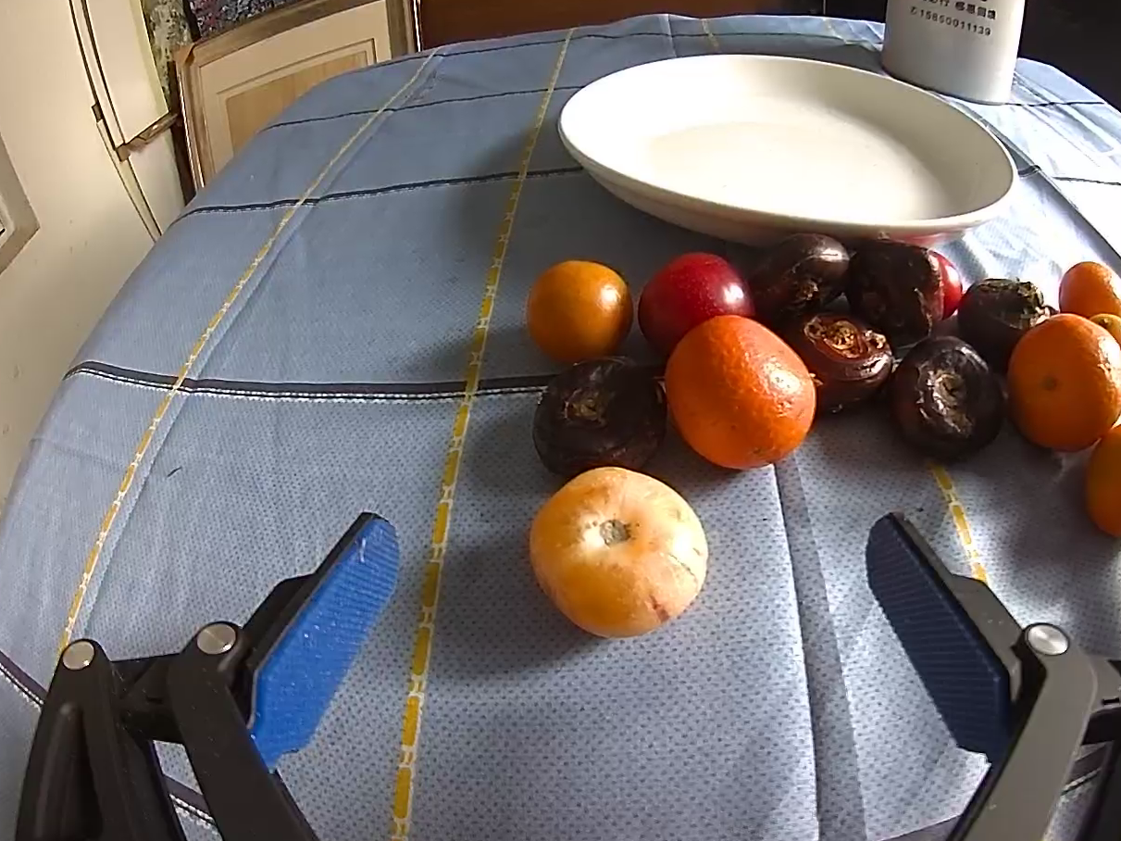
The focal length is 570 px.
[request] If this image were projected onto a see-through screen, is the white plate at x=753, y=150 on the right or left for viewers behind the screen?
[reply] left
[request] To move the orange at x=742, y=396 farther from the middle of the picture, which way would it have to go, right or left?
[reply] right
